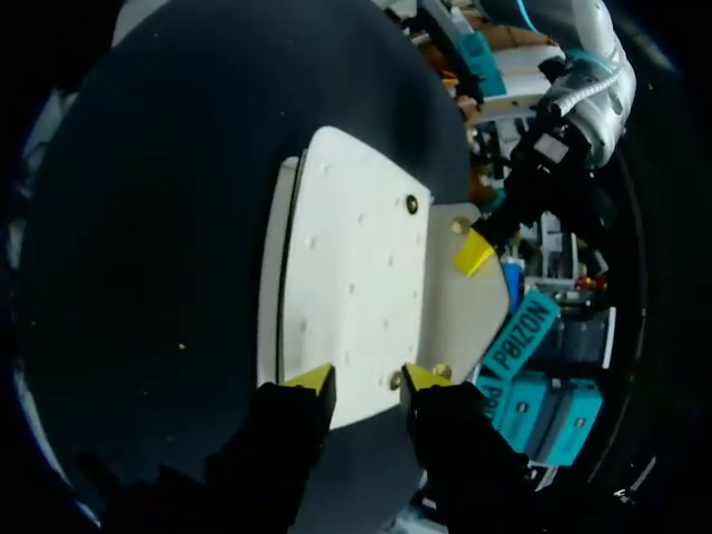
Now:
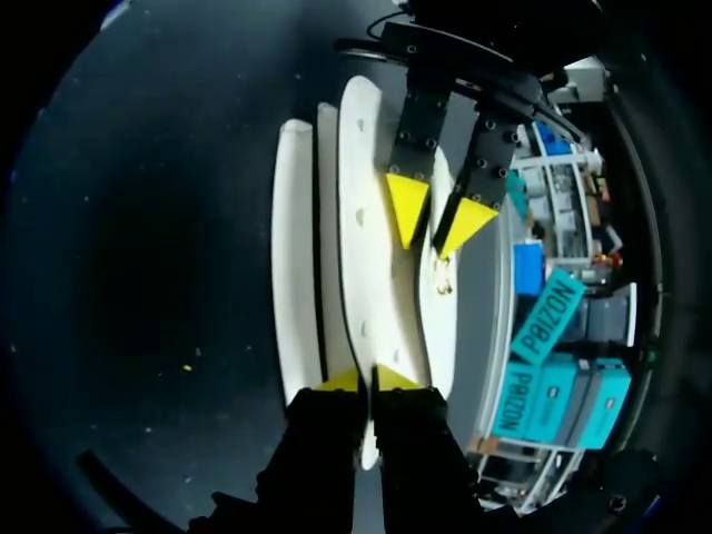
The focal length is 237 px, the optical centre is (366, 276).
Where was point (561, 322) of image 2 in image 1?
[533, 340]
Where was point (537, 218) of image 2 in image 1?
[525, 238]
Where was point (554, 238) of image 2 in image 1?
[540, 258]
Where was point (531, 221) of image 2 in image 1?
[517, 240]
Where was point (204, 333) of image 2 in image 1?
[196, 321]
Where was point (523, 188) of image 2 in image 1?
hidden
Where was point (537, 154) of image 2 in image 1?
hidden
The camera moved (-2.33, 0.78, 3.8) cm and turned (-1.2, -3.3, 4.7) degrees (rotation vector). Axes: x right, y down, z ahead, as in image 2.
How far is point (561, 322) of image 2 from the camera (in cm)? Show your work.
Same point in image 1: (533, 340)
Lens distortion: too large to triangulate
Depth by eye ~ 60.6 cm
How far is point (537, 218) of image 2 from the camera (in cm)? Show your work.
Same point in image 1: (525, 238)
Lens distortion: too large to triangulate
Depth by eye ~ 203.6 cm
